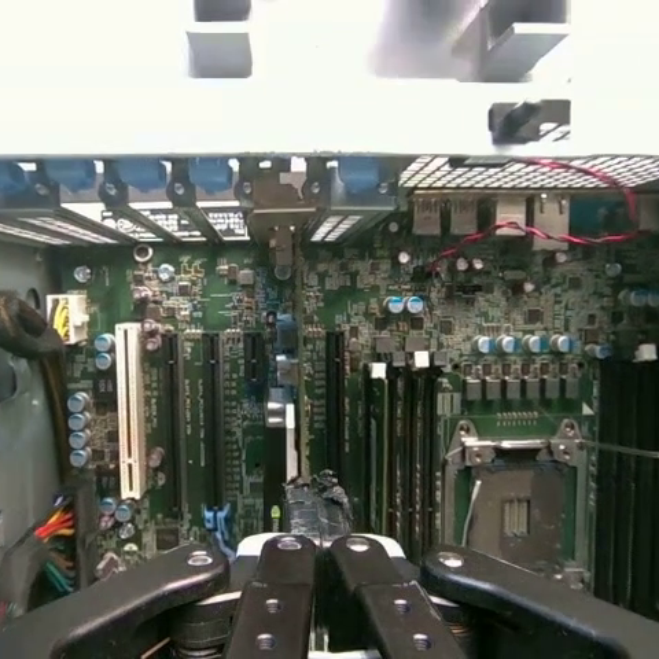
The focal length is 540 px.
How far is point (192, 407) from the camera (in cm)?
27.5
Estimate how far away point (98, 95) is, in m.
0.120
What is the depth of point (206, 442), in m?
0.276
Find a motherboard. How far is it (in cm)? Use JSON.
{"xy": [390, 363], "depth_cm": 26.3}
